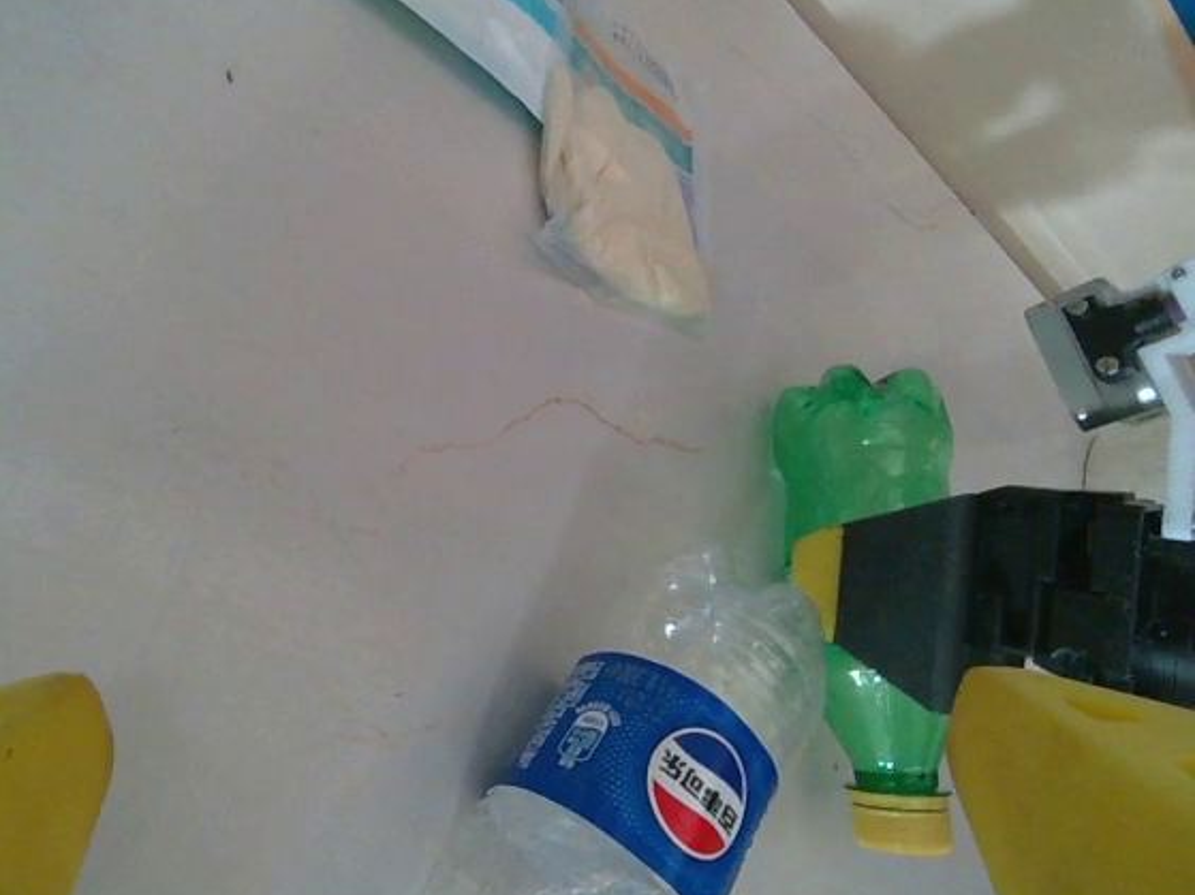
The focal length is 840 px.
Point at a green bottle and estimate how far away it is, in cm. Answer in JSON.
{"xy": [864, 447], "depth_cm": 28.5}
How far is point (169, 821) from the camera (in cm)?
16.7
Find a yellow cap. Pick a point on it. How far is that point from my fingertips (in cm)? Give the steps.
Where the fingertips would meet: at (526, 715), depth: about 9.4 cm
Yellow cap: at (907, 825), depth: about 25.9 cm
Forward = object depth - fingertip depth = 25.9 - 9.4 = 16.5 cm
Right of the fingertips: about 12.2 cm
Down from the fingertips: about 9.7 cm
Total distance = sqrt(forward^2 + right^2 + down^2) = sqrt(16.5^2 + 12.2^2 + 9.7^2) = 22.7 cm
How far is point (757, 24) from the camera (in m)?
0.41
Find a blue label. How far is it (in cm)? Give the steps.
Location: (635, 750)
Edge pixels: (554, 703), (751, 835)
Apparent size = sqrt((751 - 554)^2 + (835 - 703)^2) = 237 px
True size: about 5.2 cm
Distance = focal length * true size / apparent size = 840 * 5.2 / 237 = 18.4 cm
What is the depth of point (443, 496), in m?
0.23
